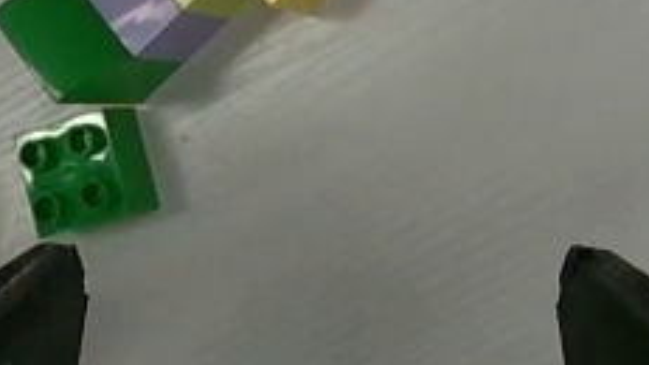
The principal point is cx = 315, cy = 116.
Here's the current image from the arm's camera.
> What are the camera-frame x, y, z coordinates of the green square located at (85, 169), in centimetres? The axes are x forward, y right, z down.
(31.6, -6.6, 1.5)
